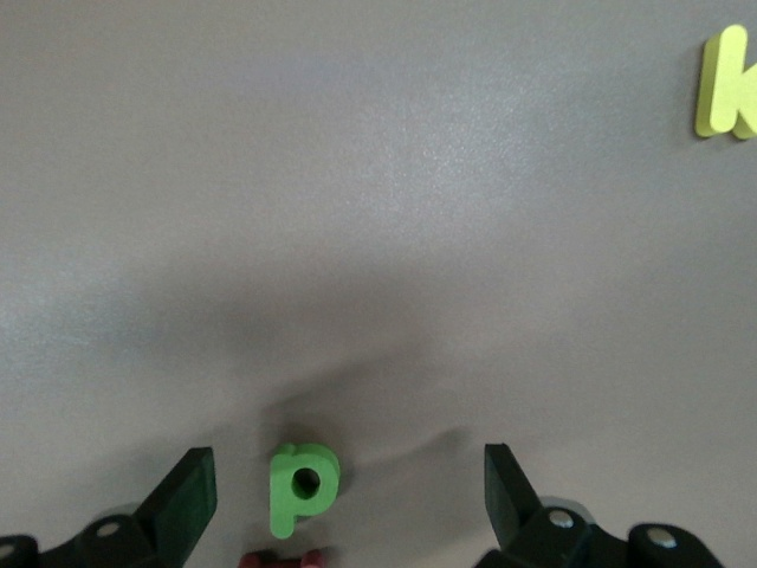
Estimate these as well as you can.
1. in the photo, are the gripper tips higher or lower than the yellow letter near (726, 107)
In the photo, the gripper tips appear lower than the yellow letter near (726, 107).
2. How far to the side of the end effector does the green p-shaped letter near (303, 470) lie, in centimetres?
1.8 centimetres left, more or less.
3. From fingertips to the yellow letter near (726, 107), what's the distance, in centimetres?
Around 17.4 centimetres to the yellow letter near (726, 107).
